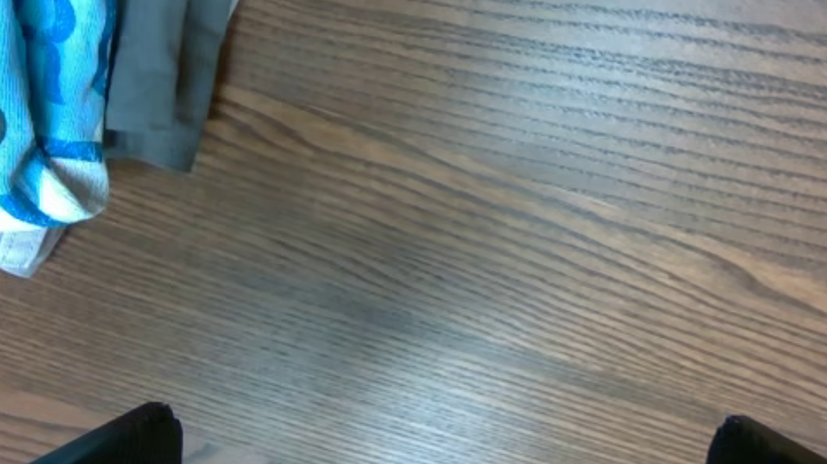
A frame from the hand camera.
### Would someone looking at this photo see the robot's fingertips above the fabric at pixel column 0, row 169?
no

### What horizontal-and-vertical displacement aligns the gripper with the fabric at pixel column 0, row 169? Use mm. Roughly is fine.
left 114 mm, up 25 mm

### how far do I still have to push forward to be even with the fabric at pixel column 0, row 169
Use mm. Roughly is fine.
64 mm

